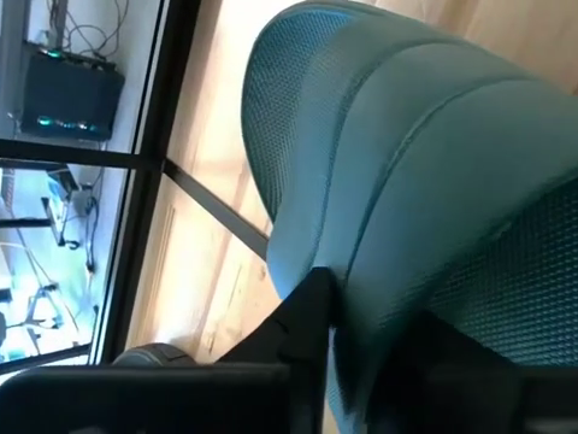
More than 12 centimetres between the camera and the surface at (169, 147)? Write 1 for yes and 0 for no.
1
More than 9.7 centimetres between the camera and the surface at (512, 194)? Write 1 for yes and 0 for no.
0
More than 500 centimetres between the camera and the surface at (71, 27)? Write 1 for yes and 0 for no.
0
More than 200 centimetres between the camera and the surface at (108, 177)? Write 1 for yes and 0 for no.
1
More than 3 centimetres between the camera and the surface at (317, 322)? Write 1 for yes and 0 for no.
1
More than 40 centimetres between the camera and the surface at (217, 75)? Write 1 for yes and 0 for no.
0
